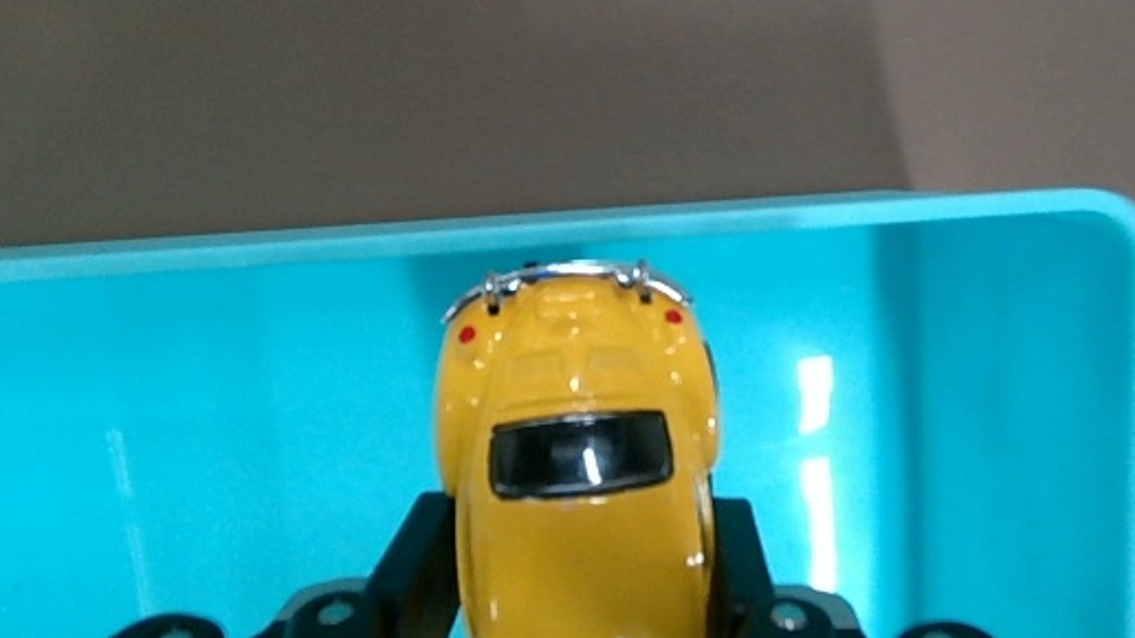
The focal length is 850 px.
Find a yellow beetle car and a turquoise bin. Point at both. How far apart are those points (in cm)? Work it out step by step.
Yellow beetle car: at (575, 394), depth ≈ 12.4 cm
Turquoise bin: at (183, 423), depth ≈ 26.0 cm
Gap in the image plane ≈ 13.6 cm
Depth gap = 26.0 - 12.4 = 13.6 cm
Distance = √(gap in the image plane² + depth gap²) = √(13.6² + 13.6²) = 19.2 cm
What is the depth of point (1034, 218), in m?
0.185
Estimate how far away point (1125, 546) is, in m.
0.165
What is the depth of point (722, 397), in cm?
26.3
